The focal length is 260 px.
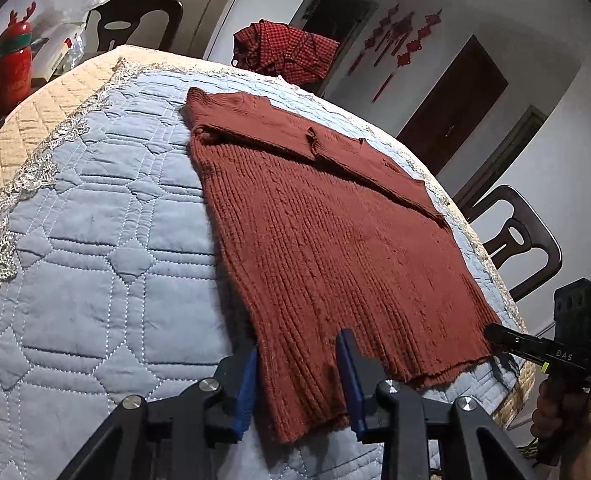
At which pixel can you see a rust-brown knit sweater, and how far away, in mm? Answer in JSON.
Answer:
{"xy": [336, 238], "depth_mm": 180}

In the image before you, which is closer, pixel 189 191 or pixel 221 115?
pixel 189 191

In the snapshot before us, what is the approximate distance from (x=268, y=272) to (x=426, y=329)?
115 millimetres

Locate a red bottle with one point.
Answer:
(12, 72)

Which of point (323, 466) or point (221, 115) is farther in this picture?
point (221, 115)

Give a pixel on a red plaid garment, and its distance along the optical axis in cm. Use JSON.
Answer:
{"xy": [285, 50], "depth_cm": 90.9}

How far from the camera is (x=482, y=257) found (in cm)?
37.0

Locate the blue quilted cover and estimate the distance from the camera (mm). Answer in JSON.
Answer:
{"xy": [89, 251], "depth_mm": 101}

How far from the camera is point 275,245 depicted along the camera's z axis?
5.90 inches

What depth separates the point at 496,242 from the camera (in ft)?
2.229

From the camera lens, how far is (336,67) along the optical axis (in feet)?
9.404

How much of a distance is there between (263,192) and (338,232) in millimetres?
60

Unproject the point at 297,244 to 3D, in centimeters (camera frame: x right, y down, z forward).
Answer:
(0.1, 0.3, 15.8)

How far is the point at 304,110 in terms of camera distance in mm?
428

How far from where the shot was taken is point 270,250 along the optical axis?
0.476ft

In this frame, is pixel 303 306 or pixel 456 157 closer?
pixel 303 306

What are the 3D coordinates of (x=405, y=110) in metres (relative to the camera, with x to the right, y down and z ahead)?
(1.021, -1.250, 2.100)

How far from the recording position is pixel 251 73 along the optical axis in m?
0.503

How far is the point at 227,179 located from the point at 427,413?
0.561ft

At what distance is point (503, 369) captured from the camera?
18.7 centimetres

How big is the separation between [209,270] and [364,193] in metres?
0.187
